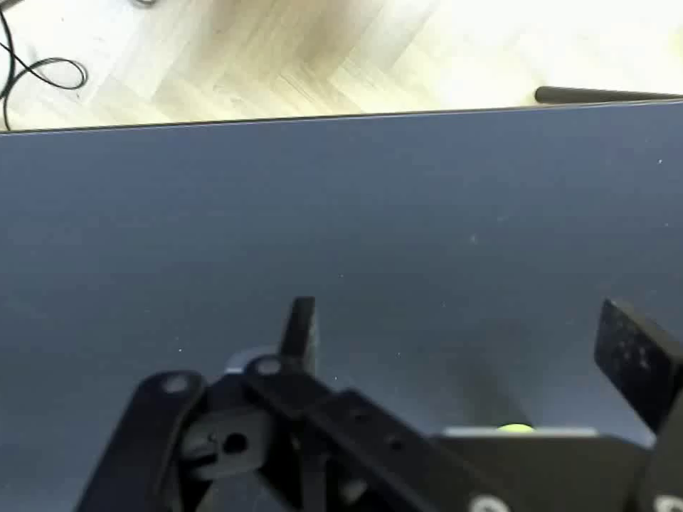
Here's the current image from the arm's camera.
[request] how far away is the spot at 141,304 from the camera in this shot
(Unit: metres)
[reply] 0.497 metres
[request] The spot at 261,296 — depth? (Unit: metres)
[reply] 0.504 metres
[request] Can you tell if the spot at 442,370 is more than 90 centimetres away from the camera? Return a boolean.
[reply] false
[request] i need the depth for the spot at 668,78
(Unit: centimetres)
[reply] 134.3 centimetres
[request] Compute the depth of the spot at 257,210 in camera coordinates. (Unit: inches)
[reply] 18.7 inches
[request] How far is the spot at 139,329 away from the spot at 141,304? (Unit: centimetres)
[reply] 2.6 centimetres
